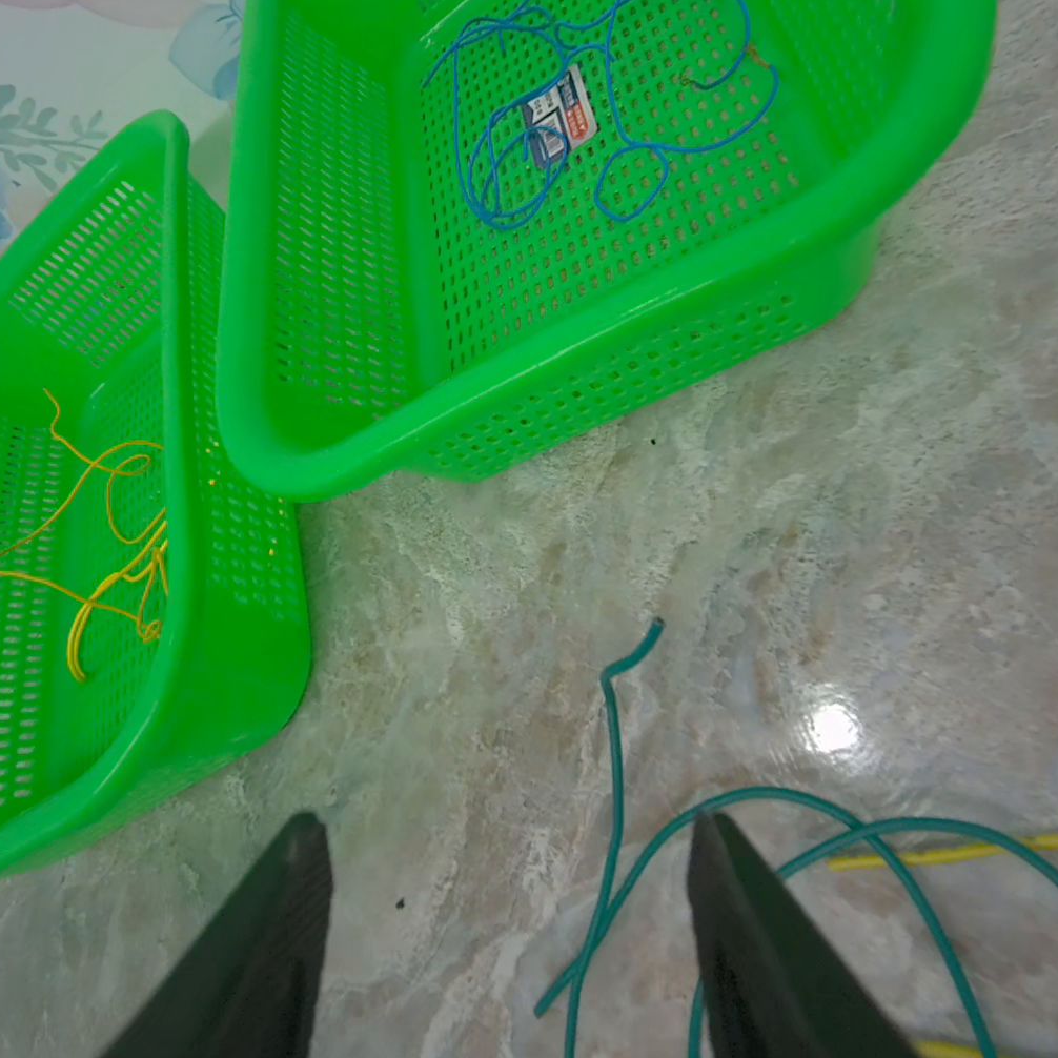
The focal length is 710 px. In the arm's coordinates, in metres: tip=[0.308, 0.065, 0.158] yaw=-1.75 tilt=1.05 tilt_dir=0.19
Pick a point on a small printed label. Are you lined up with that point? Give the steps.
Small printed label: at (560, 118)
Where the gripper would land, going straight down: (792, 846)
Offset right in the picture ≈ -0.063 m
Offset up in the picture ≈ 0.313 m
Picture right, in the arm's axes = (cos(yaw), sin(yaw)) = (cos(-1.75), sin(-1.75)) = (-0.178, -0.984)
Picture up, in the arm's axes = (-sin(yaw), cos(yaw)) = (0.984, -0.178)
Move = offset right · picture right + offset up · picture up = -0.063 · (-0.178, -0.984) + 0.313 · (0.984, -0.178) = (0.319, 0.006) m
Goal = tip + move = (0.308, 0.065) + (0.319, 0.006) = (0.627, 0.071) m
Distance to move = √(0.319² + 0.006²) = 0.319 m
Lined up (within 0.02 m)? 0.319 ≥ 0.02, so no
